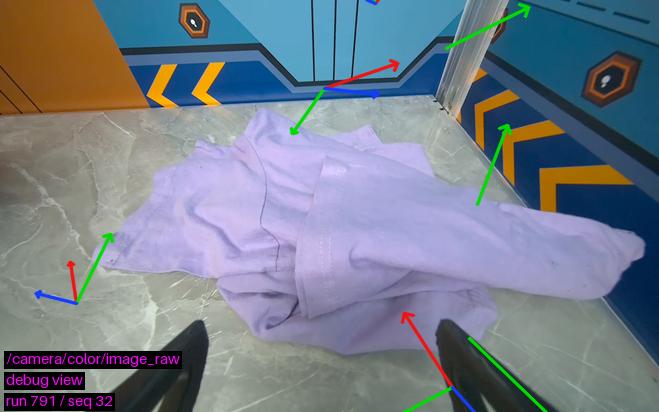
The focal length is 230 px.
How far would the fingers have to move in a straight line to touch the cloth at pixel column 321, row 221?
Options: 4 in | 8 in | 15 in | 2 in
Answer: 4 in
